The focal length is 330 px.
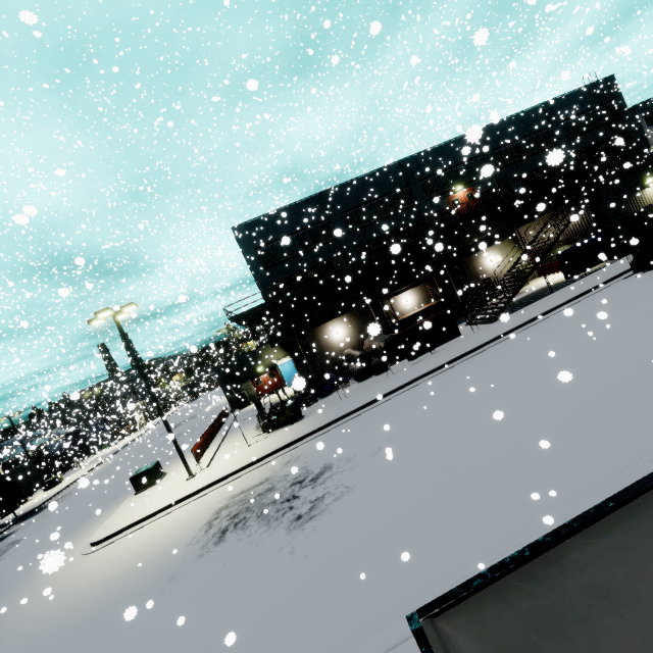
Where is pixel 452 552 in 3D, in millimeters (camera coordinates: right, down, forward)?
(2456, 4405, 6363)

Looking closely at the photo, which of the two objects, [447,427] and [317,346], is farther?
[317,346]

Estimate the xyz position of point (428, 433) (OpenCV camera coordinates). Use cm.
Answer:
(356, 374, 1145)

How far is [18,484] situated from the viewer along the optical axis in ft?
93.8

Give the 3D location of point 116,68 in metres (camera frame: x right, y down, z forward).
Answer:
(-4.92, -6.04, 7.66)

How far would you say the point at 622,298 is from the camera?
51.7ft

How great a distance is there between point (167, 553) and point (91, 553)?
20.4 feet

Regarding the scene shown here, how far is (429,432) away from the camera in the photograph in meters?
11.5

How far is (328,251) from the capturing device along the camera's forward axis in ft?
93.4

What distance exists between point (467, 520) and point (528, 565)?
258 inches

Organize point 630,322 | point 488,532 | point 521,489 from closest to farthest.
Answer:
point 488,532
point 521,489
point 630,322

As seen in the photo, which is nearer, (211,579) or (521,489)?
(521,489)

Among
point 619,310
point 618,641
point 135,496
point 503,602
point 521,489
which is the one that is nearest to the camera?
point 618,641

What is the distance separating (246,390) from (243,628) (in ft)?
94.6

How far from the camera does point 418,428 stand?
478 inches

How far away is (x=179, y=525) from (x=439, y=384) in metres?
12.8

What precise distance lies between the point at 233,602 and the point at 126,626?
3479mm

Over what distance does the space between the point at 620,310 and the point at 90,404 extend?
3195 inches

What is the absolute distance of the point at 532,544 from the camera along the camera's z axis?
5.19 feet

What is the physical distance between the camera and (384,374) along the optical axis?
70.3ft

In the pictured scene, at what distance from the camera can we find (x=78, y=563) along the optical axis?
46.3 ft

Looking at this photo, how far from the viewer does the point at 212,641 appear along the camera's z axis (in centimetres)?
688

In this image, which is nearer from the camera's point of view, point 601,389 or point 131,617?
point 131,617
